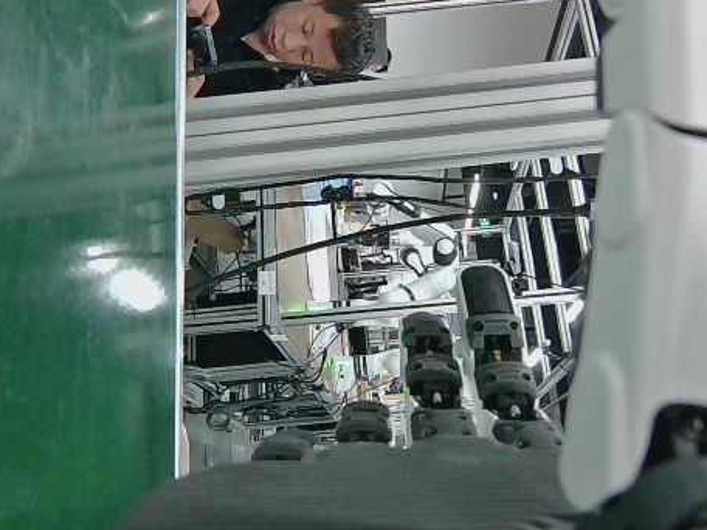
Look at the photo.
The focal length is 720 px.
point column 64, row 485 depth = 200mm
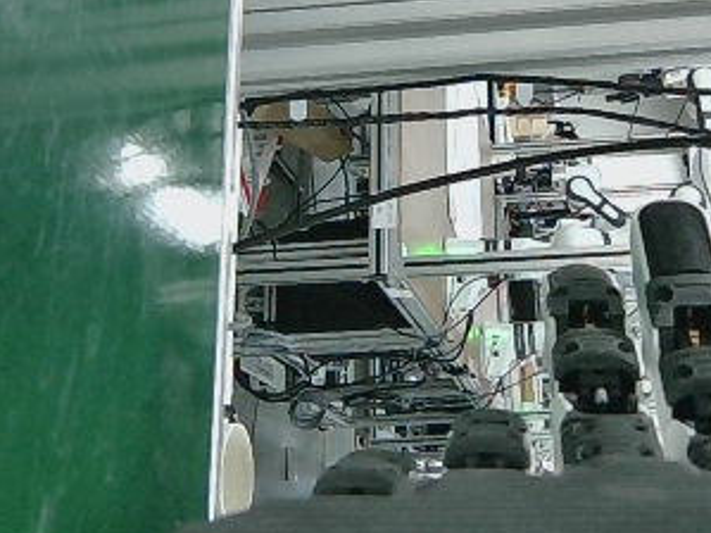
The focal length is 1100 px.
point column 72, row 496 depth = 240mm
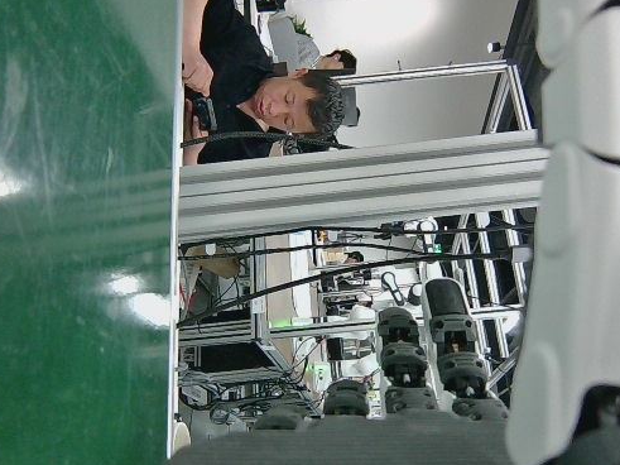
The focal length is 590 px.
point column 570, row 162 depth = 63mm
